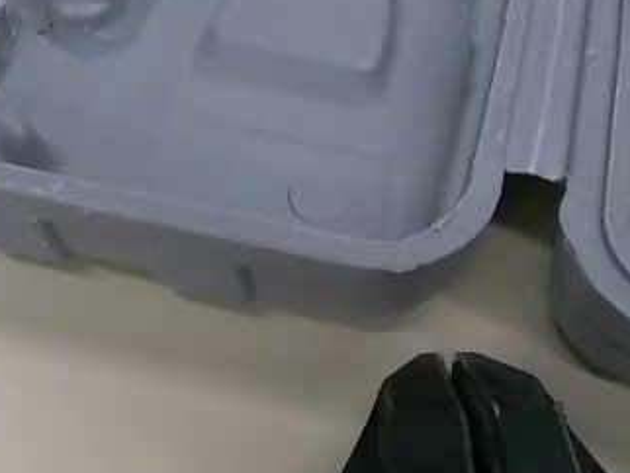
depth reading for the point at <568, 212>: 8.8 centimeters
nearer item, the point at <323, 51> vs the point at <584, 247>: the point at <584, 247>
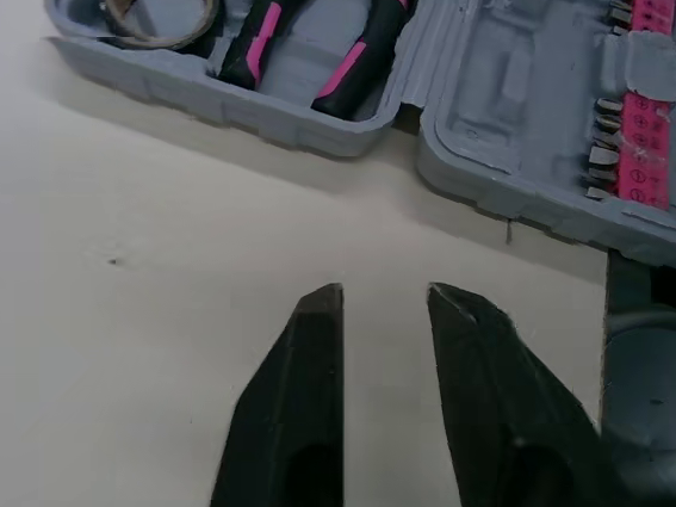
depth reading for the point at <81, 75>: 16.5 centimeters
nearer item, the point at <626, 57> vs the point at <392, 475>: the point at <392, 475>
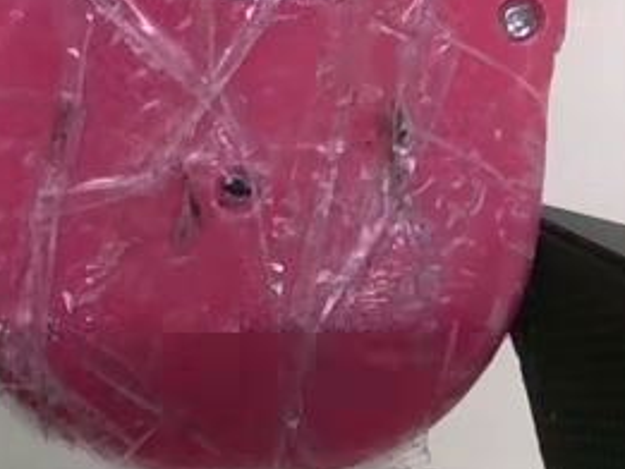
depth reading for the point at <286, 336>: 8.7 centimeters
